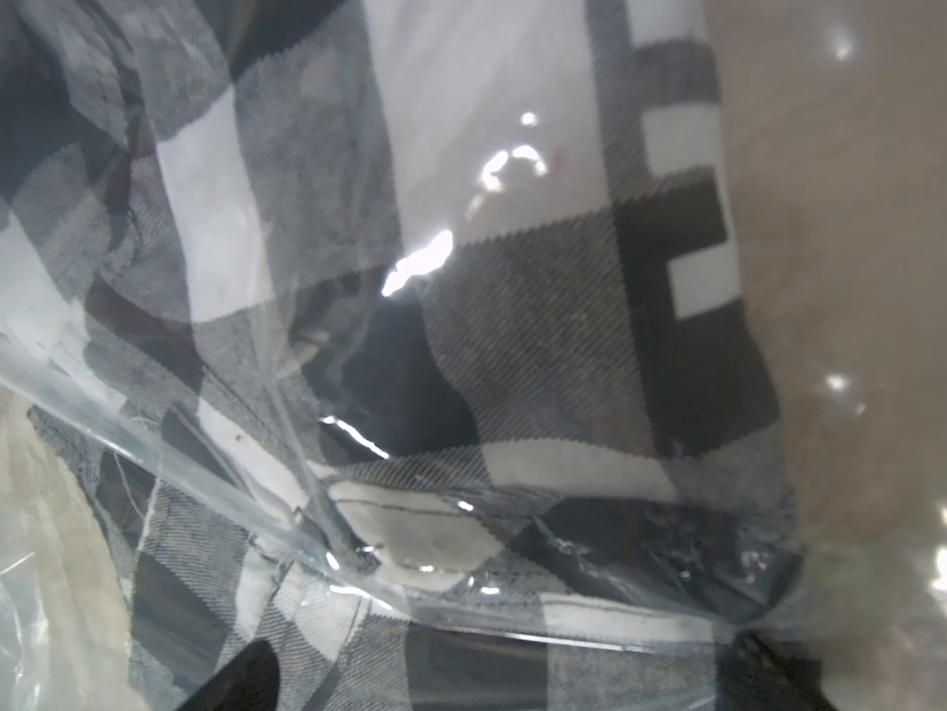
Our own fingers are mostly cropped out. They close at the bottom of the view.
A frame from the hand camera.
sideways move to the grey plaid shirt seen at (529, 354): right 0.4 centimeters
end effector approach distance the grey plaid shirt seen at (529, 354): 1.8 centimeters
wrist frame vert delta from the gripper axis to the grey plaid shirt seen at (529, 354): up 5.7 centimeters
